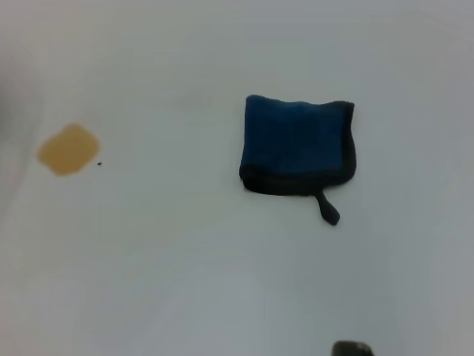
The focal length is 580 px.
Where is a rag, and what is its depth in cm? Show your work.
Location: (296, 144)
Endpoints: (242, 154), (355, 165)
Size in the image = sqrt((355 - 242)**2 + (165 - 154)**2) = 114 px
Actual size ~ 11.0 cm
Distance = focal length * actual size / size in the image = 580 * 11.0 / 114 = 56.0 cm
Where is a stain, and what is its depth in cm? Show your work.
Location: (68, 148)
Endpoints: (48, 167), (93, 134)
Size in the image = sqrt((93 - 48)**2 + (167 - 134)**2) = 56 px
Actual size ~ 5.8 cm
Distance = focal length * actual size / size in the image = 580 * 5.8 / 56 = 60.1 cm
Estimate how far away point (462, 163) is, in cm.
57.3
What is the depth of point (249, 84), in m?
0.649
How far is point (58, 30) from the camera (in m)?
0.711
